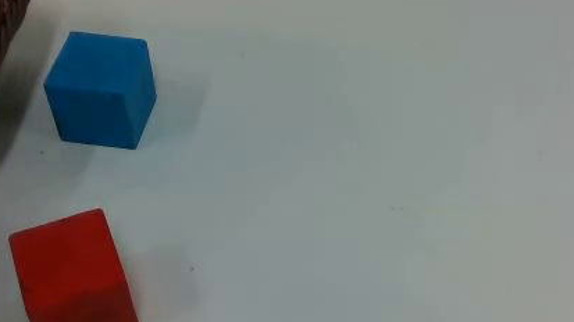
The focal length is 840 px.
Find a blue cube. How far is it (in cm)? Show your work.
Location: (99, 82)
Opposite edges: (94, 143), (107, 35)
Apparent size = √((107 - 94)² + (143 - 35)²) = 109 px
Physical size ≈ 6.6 cm
Depth = focal length · physical size / apparent size = 840 · 6.6 / 109 = 50.9 cm
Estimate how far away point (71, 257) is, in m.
0.411
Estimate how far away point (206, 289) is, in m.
0.455
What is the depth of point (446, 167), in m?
0.509
